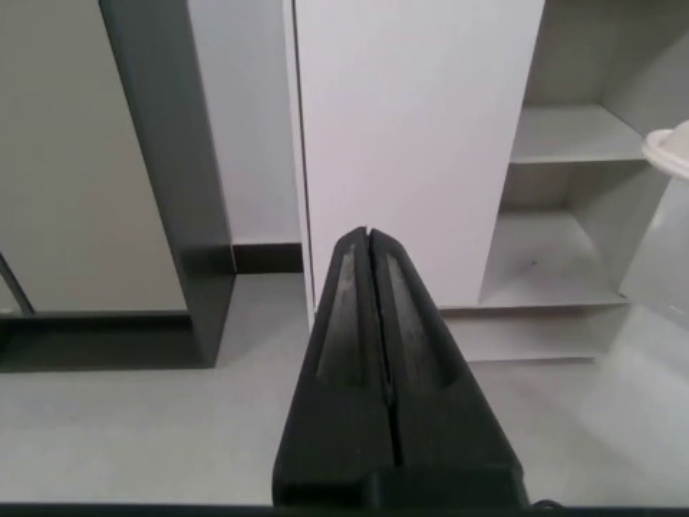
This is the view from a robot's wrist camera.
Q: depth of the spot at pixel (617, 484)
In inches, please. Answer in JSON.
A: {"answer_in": 24.0}
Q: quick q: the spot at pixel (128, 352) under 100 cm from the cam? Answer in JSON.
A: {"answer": true}
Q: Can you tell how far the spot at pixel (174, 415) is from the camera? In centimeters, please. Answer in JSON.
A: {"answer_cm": 69.0}
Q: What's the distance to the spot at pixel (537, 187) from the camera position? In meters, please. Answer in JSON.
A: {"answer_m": 0.824}
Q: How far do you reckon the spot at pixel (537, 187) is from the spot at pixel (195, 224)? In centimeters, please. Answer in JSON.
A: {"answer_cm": 57.5}
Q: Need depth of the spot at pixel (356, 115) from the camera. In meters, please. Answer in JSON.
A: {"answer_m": 0.506}
